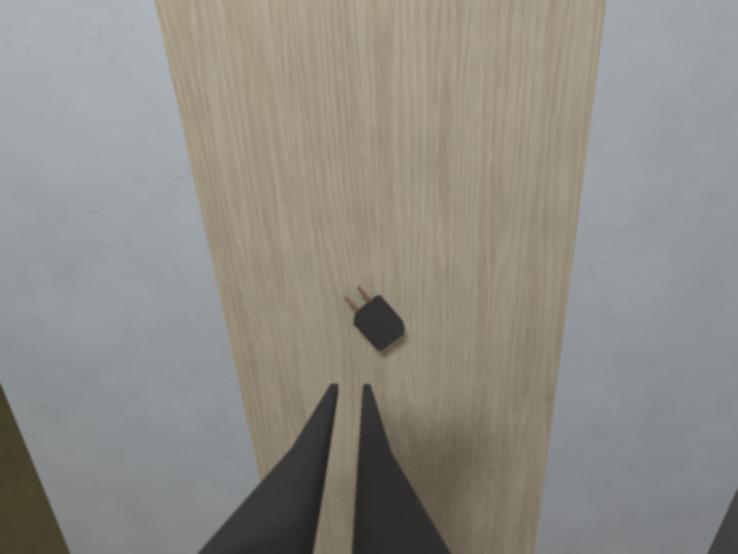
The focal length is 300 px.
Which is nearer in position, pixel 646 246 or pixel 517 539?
pixel 646 246

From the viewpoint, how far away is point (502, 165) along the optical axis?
0.685ft

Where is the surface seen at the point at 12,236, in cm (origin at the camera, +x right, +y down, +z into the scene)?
(-27.4, -3.1, 23.0)

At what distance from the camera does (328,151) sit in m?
0.21

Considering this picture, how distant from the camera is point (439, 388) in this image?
261 mm

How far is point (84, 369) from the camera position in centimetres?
26.3

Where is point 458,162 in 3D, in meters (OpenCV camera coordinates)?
(0.063, -0.080, 0.209)

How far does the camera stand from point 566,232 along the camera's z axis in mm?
221

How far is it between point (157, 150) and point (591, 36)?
296mm

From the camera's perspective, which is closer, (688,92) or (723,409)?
(688,92)

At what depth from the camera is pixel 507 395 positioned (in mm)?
262

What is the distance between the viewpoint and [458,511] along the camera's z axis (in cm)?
30.2

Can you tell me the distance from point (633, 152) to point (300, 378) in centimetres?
30.3

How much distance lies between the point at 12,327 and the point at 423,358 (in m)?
0.35

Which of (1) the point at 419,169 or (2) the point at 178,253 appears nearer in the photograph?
(1) the point at 419,169

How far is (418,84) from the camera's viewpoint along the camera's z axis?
0.20 metres

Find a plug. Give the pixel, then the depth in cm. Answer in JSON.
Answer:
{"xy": [377, 321], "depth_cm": 21.9}

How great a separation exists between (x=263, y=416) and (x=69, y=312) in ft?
0.60
